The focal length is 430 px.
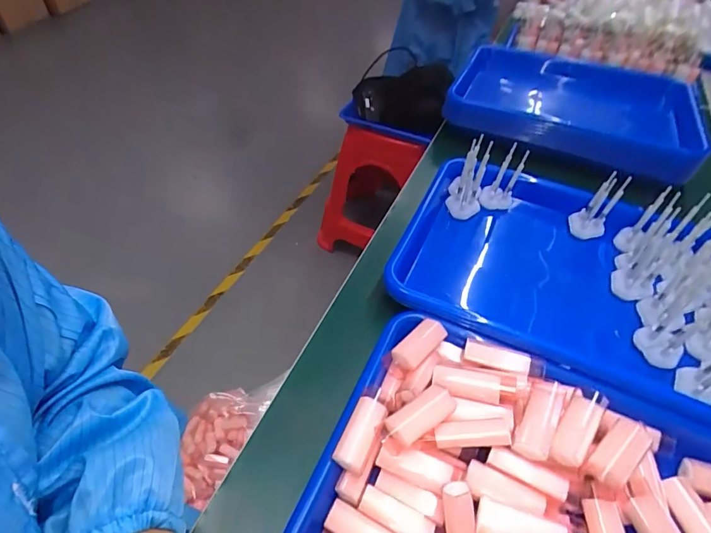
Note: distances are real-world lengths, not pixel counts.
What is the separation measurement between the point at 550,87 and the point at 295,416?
0.746 meters

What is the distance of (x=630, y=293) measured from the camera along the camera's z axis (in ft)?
1.444

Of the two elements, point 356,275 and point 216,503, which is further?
point 356,275

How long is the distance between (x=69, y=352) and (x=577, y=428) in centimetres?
34.9

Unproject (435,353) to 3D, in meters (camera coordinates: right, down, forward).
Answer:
(0.065, 0.073, 0.363)

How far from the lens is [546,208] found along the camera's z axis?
0.523 meters

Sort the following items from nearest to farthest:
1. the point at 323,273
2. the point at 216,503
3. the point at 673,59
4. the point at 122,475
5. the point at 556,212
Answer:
1. the point at 122,475
2. the point at 216,503
3. the point at 556,212
4. the point at 673,59
5. the point at 323,273

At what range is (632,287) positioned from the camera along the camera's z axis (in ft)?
1.437

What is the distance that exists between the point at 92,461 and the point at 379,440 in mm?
179

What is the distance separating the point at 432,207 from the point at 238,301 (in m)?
1.174

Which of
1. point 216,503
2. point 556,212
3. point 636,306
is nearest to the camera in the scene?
point 216,503

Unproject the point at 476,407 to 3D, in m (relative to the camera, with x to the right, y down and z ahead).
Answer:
(0.091, 0.108, 0.332)

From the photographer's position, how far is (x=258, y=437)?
32.9cm

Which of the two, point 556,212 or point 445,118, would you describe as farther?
point 445,118

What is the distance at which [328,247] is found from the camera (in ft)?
4.774

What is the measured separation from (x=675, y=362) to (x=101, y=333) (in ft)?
1.534

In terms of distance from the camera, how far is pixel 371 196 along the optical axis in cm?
152.4

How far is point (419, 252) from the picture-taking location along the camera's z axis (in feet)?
1.551

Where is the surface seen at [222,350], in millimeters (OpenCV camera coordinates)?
(-494, 313, 1539)

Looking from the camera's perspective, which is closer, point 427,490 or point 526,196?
point 427,490

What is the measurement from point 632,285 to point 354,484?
0.333 metres

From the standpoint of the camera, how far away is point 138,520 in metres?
0.229

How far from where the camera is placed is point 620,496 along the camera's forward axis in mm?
305
